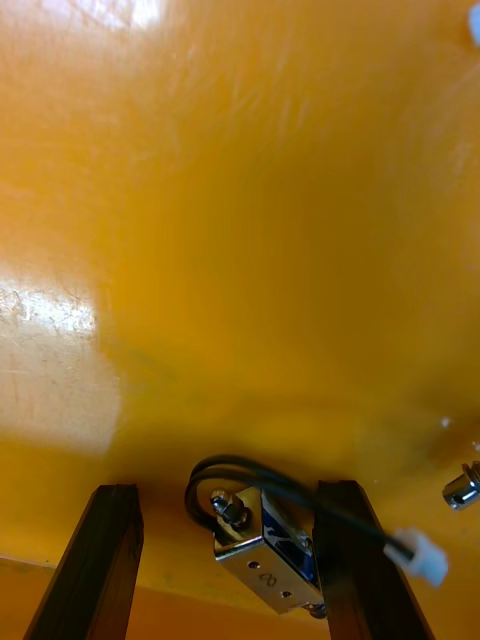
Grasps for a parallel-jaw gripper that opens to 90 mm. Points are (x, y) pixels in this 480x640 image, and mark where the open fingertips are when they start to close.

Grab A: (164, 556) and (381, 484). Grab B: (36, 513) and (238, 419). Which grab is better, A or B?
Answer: A

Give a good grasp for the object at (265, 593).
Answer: [[205, 548], [333, 500]]

